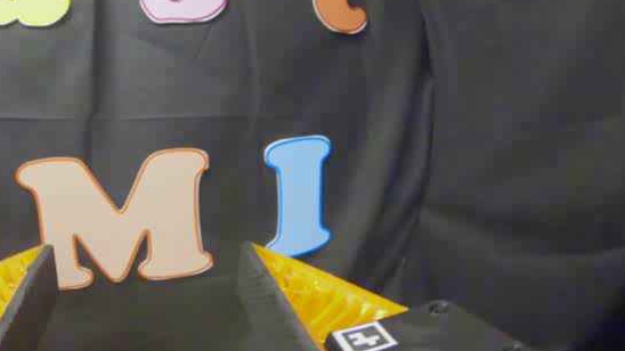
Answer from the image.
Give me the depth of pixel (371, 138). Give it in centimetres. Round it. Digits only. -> 93
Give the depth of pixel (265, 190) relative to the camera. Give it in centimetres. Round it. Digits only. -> 78
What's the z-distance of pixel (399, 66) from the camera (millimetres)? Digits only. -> 971
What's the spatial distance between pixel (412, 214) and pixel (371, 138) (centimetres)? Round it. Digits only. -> 31
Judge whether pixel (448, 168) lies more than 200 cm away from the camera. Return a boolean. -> false
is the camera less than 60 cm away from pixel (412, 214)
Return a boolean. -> false
